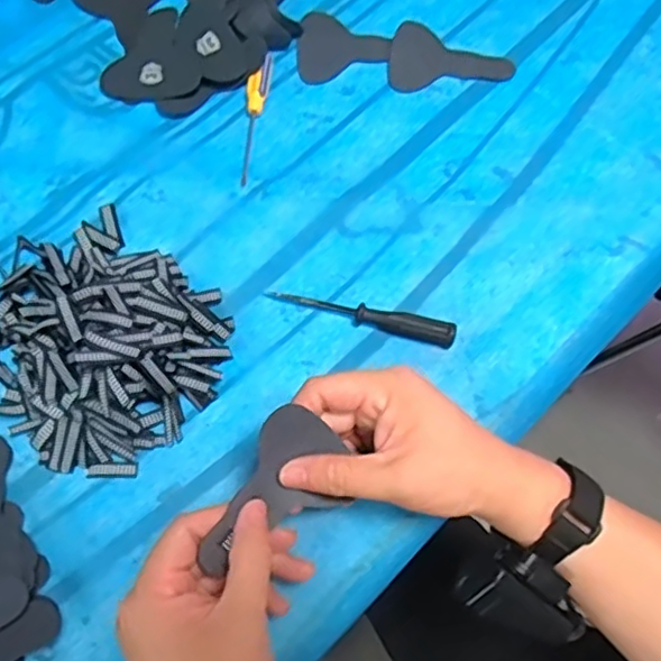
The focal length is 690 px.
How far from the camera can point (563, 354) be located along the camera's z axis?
480mm

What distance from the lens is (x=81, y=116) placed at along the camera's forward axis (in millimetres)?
560

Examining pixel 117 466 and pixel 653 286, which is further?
pixel 653 286

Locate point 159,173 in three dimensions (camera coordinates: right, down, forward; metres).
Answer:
(-0.127, -0.116, 0.533)

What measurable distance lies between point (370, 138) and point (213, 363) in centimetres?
22.2

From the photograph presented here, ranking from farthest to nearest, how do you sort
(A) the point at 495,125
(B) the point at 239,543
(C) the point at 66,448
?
(A) the point at 495,125, (C) the point at 66,448, (B) the point at 239,543

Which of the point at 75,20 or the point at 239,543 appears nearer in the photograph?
the point at 239,543

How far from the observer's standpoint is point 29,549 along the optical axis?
396mm

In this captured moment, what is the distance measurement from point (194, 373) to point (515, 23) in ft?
1.363

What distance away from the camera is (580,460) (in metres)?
1.160

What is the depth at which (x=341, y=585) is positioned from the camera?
0.406 meters

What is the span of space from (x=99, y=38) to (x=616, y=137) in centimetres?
42.7

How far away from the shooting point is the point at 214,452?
44.4 cm

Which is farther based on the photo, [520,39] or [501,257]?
[520,39]

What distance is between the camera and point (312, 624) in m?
0.393

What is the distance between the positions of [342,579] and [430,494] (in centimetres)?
8.9

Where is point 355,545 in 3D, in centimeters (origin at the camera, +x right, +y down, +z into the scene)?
(1.5, 13.2, 41.6)

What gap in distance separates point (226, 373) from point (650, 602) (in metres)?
0.291

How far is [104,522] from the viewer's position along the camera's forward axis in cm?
42.2

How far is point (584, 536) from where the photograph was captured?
377 mm

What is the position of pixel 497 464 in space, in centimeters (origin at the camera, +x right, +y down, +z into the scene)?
(9.2, 7.4, 37.6)

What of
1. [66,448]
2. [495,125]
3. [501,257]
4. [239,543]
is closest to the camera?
[239,543]

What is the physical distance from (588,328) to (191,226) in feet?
0.962
